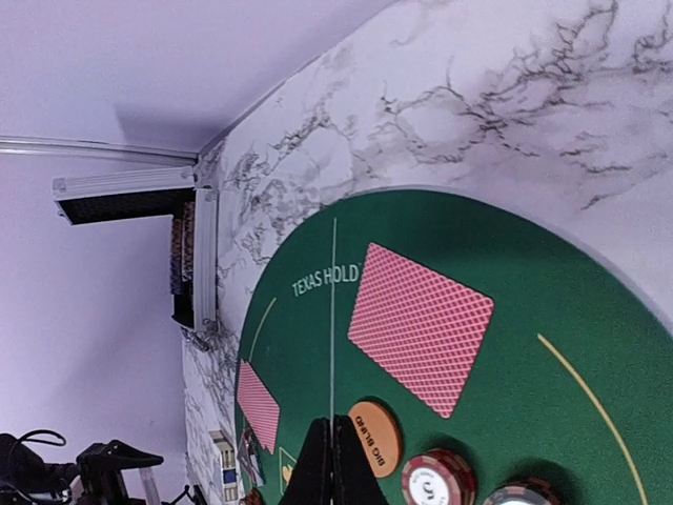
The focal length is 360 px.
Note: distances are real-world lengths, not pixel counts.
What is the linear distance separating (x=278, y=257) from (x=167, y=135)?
16.28 inches

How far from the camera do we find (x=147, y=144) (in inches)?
25.22

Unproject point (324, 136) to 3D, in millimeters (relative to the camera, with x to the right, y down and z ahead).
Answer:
(-3, -87, 269)

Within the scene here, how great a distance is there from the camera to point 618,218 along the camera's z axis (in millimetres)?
99

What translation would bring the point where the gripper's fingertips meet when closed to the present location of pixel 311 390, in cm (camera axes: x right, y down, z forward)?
(-1.3, 5.5, 16.7)

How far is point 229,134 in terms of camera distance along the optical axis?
1.614 feet

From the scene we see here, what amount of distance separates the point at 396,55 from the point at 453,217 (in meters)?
0.114

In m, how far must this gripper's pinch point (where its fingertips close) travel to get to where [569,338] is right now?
0.091

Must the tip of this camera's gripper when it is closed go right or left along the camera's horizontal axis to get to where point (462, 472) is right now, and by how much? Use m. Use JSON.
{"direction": "right", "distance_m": 0.060}

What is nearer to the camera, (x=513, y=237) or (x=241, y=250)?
(x=513, y=237)

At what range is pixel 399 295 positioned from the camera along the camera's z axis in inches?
7.44

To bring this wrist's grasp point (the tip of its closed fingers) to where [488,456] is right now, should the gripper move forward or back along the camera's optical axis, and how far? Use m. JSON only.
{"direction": "forward", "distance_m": 0.038}

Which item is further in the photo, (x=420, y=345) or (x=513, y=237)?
(x=420, y=345)

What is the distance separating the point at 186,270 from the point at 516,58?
1.564 ft

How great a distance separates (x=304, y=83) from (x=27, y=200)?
0.677m

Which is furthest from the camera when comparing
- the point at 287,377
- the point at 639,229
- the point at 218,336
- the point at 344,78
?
the point at 218,336

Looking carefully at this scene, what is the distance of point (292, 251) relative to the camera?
0.972ft

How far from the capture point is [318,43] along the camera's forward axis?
0.914ft

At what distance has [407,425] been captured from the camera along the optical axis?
17.5 cm

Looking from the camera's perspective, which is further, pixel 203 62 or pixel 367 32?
pixel 203 62

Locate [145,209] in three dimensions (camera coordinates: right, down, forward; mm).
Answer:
(-328, -72, 596)

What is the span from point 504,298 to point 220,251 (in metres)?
0.417

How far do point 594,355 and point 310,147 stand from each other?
0.246 m

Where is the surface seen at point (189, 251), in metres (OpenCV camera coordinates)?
(-0.196, 0.003, 0.492)

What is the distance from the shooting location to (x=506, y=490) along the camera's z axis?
112 mm

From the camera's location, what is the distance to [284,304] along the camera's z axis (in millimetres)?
306

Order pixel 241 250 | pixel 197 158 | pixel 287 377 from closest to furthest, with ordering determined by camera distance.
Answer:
pixel 287 377 → pixel 241 250 → pixel 197 158
